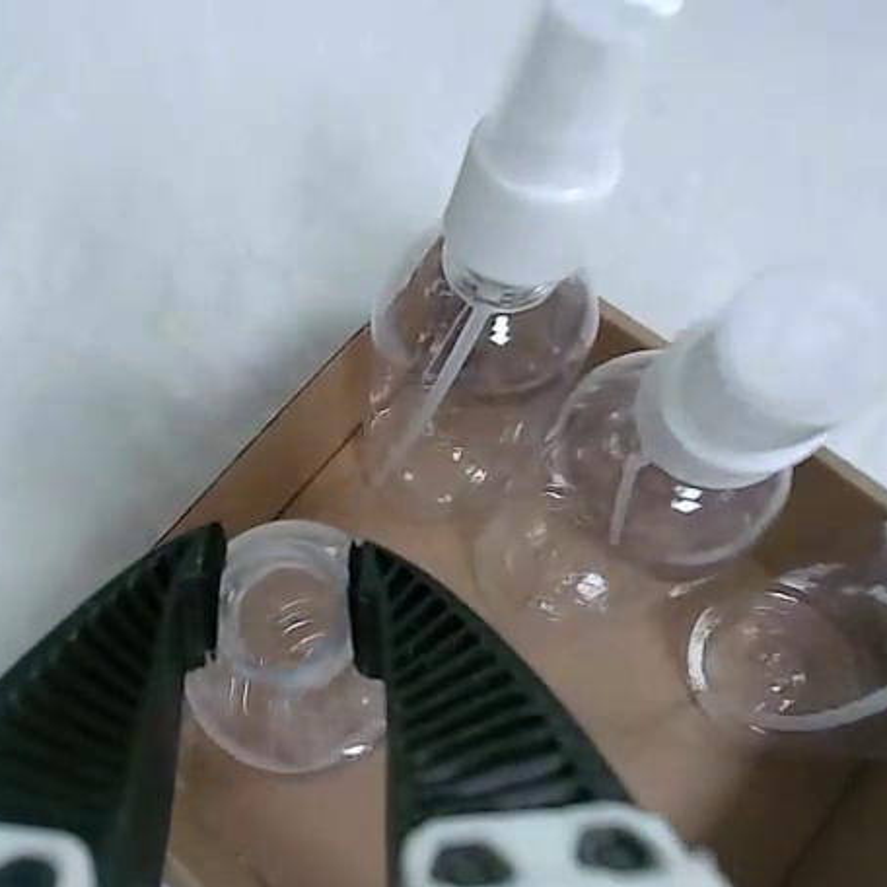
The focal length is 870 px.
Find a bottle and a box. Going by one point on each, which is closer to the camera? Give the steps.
Bottle: at (675, 446), depth ≈ 12.3 cm
Box: at (273, 854), depth ≈ 21.0 cm
Comparison: 12.3 < 21.0
Answer: bottle
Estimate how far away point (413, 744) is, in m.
0.09
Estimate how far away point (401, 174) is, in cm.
28.7
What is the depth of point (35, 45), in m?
0.31
